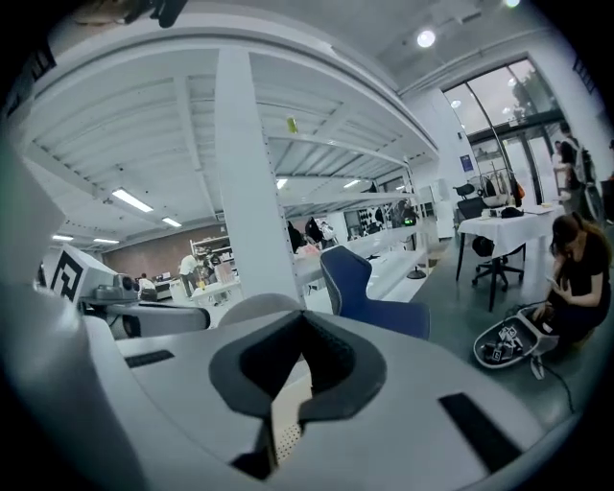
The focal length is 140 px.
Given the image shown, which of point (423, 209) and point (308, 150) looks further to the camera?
point (423, 209)

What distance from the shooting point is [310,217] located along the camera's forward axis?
1497 millimetres

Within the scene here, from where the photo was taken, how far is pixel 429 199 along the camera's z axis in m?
3.327

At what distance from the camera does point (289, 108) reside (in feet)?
4.850

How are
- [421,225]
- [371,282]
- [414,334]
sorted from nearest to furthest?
[414,334] → [371,282] → [421,225]

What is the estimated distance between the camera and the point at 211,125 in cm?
137.1

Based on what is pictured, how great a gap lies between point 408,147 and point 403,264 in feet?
10.946

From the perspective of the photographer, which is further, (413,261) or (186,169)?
(186,169)

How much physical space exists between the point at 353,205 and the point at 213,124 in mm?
2045

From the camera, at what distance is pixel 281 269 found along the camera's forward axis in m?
0.582

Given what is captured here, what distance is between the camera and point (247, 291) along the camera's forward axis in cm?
50.7

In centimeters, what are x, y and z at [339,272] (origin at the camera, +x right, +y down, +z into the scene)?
(17.5, 16.3, 73.6)

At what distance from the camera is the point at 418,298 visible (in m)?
1.323

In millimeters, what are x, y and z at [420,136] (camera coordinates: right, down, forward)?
(2317, -2118, 2079)

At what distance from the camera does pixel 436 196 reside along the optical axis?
3206 mm

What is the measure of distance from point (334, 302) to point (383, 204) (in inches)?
78.06

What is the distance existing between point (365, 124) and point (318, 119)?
0.895 metres

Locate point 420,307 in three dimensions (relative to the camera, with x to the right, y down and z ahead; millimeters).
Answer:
(624, 357, 627)

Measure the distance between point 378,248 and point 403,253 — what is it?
114.1 cm

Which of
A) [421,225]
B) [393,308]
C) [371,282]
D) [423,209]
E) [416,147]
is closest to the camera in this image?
[393,308]

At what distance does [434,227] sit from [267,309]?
4.759 metres

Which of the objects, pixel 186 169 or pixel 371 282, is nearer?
pixel 371 282

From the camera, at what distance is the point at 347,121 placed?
75.00 inches
